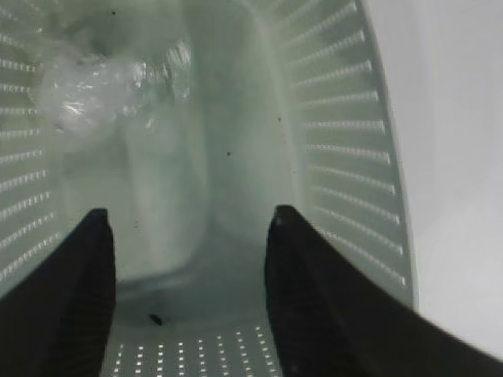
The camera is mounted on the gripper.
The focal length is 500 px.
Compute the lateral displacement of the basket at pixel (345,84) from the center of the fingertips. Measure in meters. Measured sideways from the fingers, the position of the basket at pixel (345,84) is 0.069 m to the right.
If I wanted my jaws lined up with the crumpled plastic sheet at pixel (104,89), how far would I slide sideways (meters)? The left/right gap between the gripper fingers and the crumpled plastic sheet at pixel (104,89) measures 0.041 m to the left.
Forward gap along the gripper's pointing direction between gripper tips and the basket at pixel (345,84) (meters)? The gripper's remaining advance to be level with the basket at pixel (345,84) is 0.098 m.
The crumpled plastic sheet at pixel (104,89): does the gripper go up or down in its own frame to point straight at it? In the gripper's own frame, pointing straight at the crumpled plastic sheet at pixel (104,89) requires the gripper to move down.
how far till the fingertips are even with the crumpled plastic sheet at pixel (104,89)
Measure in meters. Measured along the approach axis, the fingertips are short of the crumpled plastic sheet at pixel (104,89) by 0.146 m.
